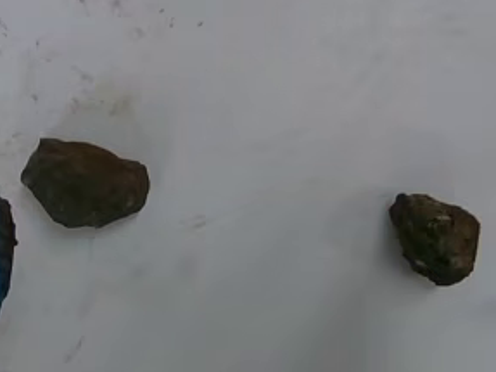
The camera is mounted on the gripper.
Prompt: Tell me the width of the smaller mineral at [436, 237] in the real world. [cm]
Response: 2.0 cm

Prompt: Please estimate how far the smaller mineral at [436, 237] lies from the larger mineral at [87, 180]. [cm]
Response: 8.7 cm

